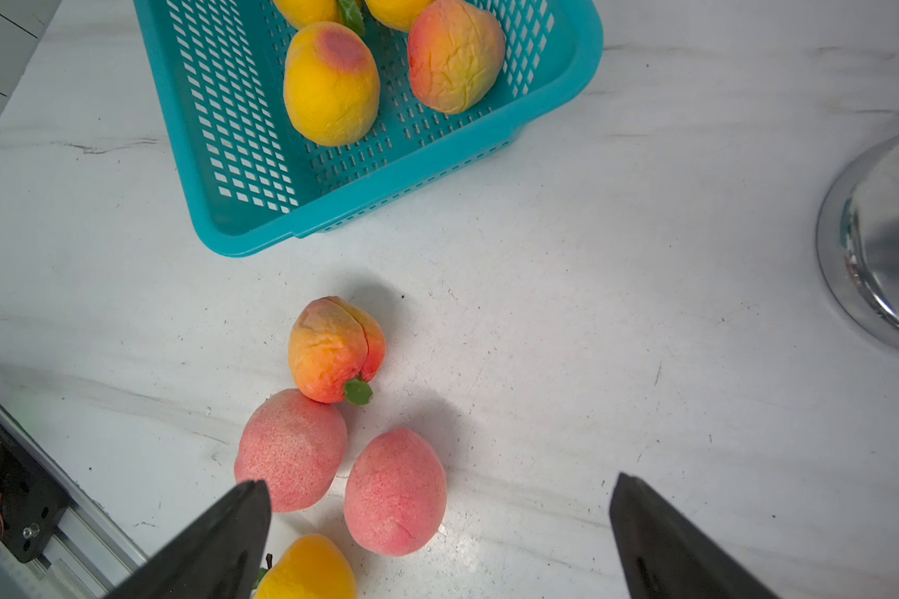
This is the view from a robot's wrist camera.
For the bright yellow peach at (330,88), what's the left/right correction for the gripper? Maybe 0.079 meters left.
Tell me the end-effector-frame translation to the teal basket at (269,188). Go 0.136 meters left, 0.032 meters up and 0.230 meters forward.
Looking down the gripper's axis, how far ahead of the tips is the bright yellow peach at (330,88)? About 0.230 meters, forward only.
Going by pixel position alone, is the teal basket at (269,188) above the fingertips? Yes.
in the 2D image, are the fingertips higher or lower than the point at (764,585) In the 2D image, the fingertips appear higher than the point at (764,585).
